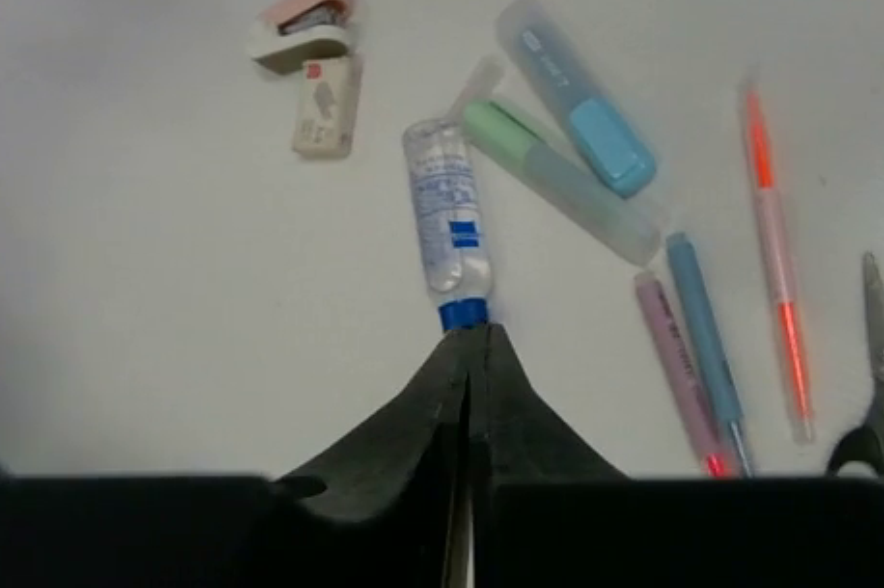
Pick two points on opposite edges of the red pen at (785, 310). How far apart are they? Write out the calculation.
Real size ≈ 14.8 cm
Endpoints: (748, 84), (807, 439)
Size in pixels = √((807 − 748)² + (439 − 84)²) = 360 px
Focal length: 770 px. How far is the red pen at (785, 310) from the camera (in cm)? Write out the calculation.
Depth = focal length × real size ÷ size in pixels = 770 × 14.8 ÷ 360 = 31.7 cm
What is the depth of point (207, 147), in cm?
47.5
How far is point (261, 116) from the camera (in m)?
0.46
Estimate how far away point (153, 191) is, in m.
0.49
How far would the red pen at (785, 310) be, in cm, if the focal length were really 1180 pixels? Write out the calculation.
Depth = focal length × real size ÷ size in pixels = 1180 × 14.8 ÷ 360 = 48.5 cm
